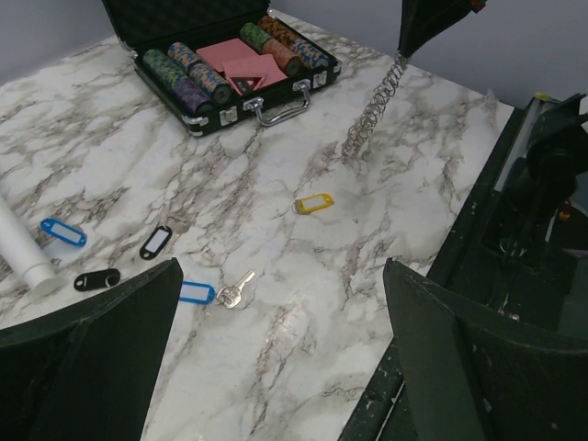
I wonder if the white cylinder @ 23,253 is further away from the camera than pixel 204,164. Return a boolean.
False
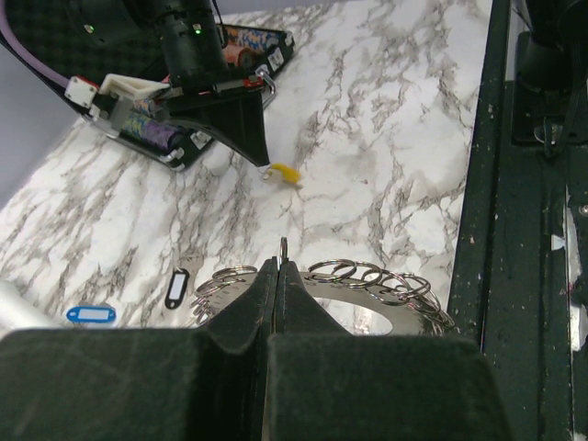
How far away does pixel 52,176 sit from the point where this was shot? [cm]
Somewhere near 61.7 cm.
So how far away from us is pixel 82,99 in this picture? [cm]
I'd say 29.9 cm.
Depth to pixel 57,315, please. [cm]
I'd estimate 44.2 cm.
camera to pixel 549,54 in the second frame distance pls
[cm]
It's roughly 37.1 cm from the lens.
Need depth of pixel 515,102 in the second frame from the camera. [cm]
It's about 41.7 cm away.
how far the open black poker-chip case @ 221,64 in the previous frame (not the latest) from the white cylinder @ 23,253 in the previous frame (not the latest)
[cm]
That's roughly 41.6 cm.
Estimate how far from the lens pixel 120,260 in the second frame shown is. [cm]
About 46.3 cm from the camera.
